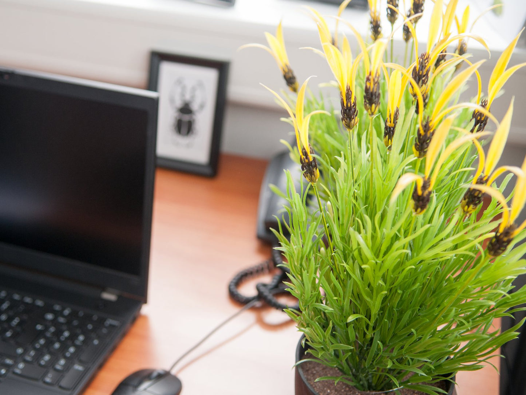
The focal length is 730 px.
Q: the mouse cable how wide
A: 4 mm
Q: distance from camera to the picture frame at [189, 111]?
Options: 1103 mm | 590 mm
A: 1103 mm
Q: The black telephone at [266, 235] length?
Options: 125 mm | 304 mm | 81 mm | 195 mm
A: 195 mm
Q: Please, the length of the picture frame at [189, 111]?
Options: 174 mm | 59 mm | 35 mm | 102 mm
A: 174 mm
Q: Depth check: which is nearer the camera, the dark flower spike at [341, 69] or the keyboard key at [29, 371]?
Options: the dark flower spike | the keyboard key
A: the dark flower spike
